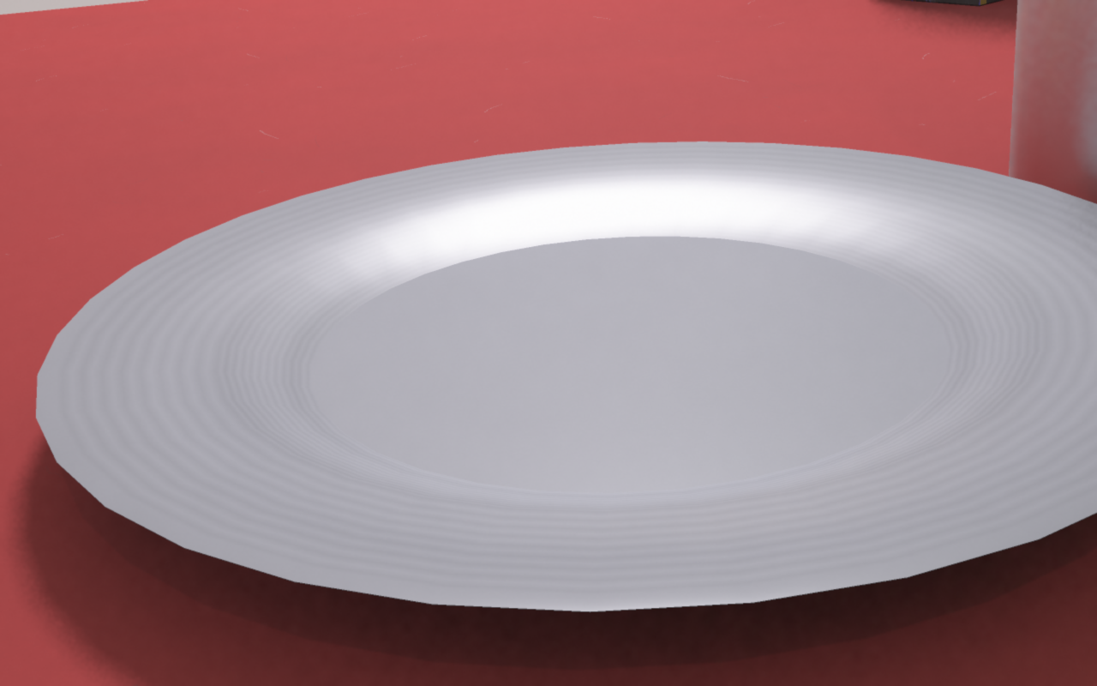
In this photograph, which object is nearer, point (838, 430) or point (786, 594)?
point (786, 594)

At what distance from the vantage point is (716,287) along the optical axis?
0.248 meters

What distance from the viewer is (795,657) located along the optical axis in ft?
0.482

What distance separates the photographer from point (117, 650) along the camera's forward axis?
0.157 m

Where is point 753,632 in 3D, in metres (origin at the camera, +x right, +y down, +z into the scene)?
(0.025, 0.035, 0.152)

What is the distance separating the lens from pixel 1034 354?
0.197 metres

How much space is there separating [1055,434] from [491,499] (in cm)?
7.6

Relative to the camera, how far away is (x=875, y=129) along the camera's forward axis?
37.0 cm

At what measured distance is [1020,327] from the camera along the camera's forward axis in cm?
20.9

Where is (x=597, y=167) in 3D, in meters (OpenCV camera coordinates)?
(0.012, -0.043, 0.304)

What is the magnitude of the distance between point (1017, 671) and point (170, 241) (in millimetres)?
236

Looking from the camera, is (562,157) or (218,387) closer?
(218,387)

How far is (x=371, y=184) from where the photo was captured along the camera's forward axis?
29.7 cm

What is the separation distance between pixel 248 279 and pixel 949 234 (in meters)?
0.140

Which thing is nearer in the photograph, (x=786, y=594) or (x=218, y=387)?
(x=786, y=594)

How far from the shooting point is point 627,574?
5.55 inches
